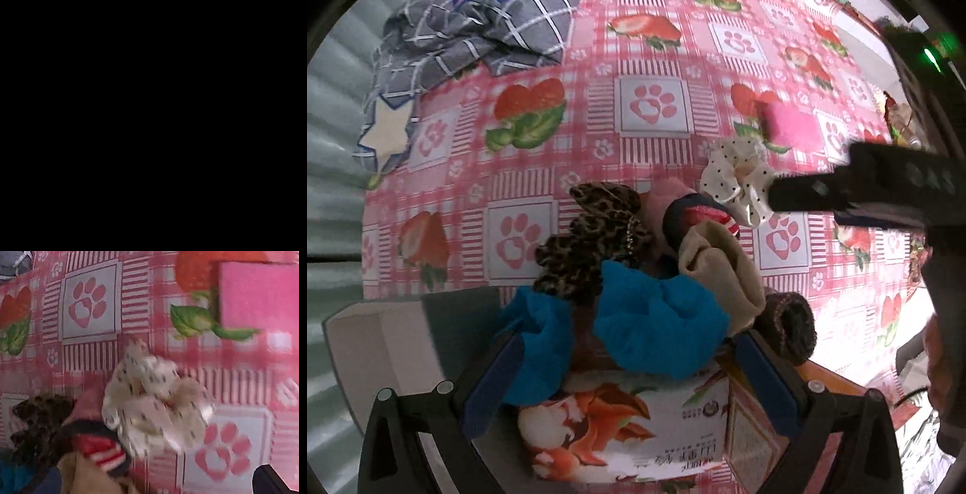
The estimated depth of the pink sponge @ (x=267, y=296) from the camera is 130mm.
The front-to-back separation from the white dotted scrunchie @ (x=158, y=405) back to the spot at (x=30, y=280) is 104mm.
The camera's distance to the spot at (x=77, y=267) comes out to 210mm.
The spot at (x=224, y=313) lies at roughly 142mm from the camera.
